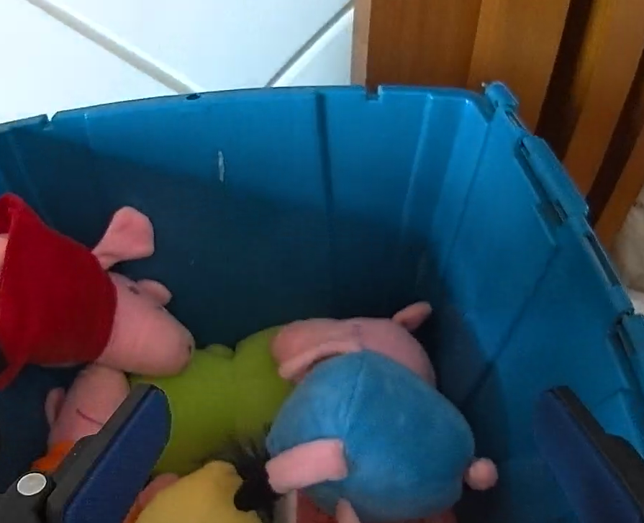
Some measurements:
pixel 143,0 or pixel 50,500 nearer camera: pixel 50,500
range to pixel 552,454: 9 cm
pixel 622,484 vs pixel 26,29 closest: pixel 622,484
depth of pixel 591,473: 7 cm
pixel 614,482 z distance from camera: 6 cm
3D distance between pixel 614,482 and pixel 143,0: 48 cm
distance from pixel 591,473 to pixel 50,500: 11 cm
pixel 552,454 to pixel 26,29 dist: 55 cm
